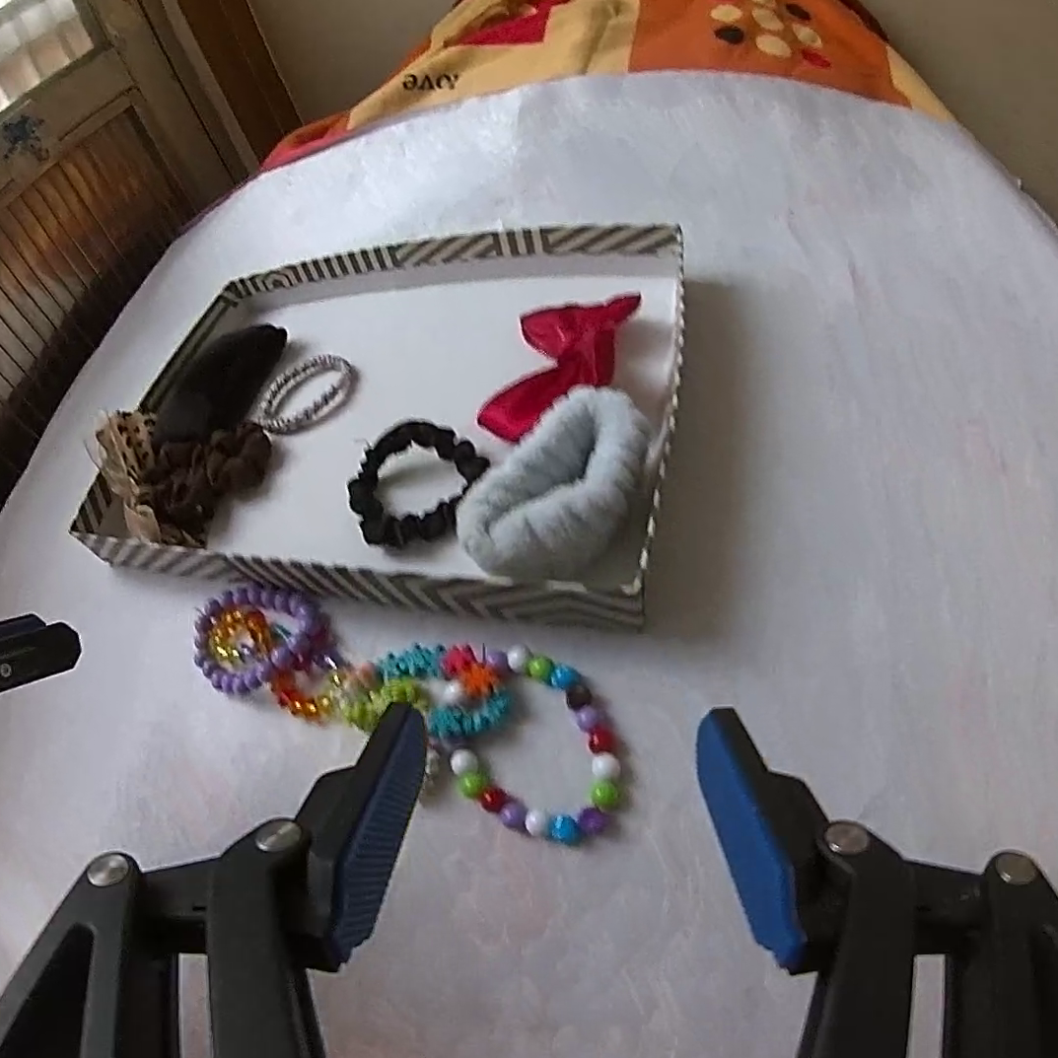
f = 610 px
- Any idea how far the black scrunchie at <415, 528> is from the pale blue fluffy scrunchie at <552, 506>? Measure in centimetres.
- 7.5 centimetres.
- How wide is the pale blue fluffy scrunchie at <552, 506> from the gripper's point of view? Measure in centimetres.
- 4.8 centimetres.
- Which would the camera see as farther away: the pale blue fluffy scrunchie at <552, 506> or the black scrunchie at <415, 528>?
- The black scrunchie.
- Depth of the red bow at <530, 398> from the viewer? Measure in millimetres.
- 264 millimetres.
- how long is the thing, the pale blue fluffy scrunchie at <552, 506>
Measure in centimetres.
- 7.8 centimetres.
